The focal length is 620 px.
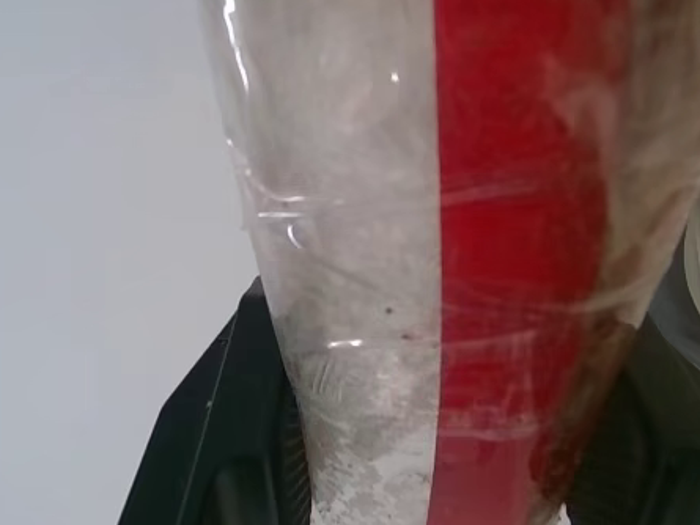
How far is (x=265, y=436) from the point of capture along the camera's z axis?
0.063 m

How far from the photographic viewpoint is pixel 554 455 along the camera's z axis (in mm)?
67

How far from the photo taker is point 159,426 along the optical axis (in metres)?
0.065

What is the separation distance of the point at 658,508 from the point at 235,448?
0.043m

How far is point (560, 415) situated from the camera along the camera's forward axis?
6.4 centimetres

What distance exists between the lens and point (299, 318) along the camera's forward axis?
65mm

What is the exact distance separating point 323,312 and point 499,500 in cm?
3.0

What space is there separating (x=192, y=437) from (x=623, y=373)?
0.146 feet

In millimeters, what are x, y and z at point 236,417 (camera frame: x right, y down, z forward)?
(-11, 16, 64)

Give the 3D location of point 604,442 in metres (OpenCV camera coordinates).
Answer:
(0.027, 0.019, 0.066)

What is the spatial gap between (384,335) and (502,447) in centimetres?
1.8

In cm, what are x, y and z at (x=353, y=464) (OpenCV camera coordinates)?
(0.0, 2.3, 7.3)

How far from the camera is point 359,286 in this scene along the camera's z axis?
0.061 m

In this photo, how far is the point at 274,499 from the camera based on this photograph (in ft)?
0.214

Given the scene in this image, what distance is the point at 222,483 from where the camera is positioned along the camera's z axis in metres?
0.061

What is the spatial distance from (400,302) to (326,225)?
10 millimetres

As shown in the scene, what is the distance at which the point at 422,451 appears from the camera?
69 millimetres
